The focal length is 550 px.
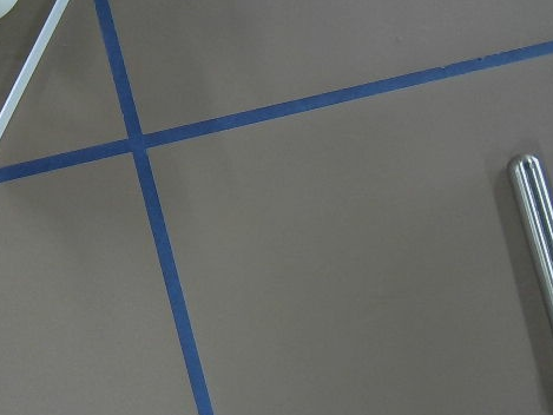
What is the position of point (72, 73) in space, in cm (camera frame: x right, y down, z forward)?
(-14.2, -9.4, 39.1)

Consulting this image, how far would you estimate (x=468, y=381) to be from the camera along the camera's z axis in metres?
0.41

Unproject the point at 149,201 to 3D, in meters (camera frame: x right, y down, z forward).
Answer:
(-0.089, -0.005, 0.392)

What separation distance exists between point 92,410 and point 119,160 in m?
0.17

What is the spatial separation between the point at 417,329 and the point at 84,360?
0.24 meters

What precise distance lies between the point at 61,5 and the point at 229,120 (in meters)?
0.14

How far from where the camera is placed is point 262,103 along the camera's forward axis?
15.74 inches

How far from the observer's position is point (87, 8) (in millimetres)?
393

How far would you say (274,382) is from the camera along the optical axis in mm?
395

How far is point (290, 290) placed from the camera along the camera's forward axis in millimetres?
397

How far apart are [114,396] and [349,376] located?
0.16 m

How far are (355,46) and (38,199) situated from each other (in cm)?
25.1

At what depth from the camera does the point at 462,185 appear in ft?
1.34

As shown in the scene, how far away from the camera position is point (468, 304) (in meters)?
0.41

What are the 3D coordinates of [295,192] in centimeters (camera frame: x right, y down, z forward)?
(1.4, -1.1, 40.0)

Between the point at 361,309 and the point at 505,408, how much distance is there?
13.4cm

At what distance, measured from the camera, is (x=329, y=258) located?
1.312ft

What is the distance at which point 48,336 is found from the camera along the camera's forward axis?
38.4cm
